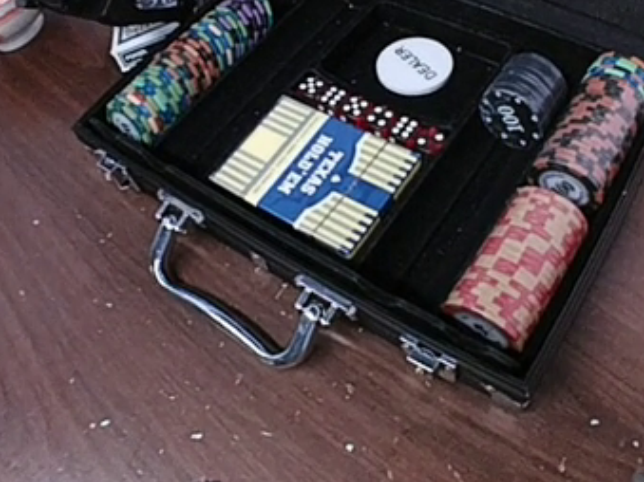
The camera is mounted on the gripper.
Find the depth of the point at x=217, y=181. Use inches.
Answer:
13.1 inches
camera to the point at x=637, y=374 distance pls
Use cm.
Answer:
26.8 centimetres
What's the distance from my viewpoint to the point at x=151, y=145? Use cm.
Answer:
36.0 centimetres
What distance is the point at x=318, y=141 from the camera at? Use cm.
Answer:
33.4 centimetres
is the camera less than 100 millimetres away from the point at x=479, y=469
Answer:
No
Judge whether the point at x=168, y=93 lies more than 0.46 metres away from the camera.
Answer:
No
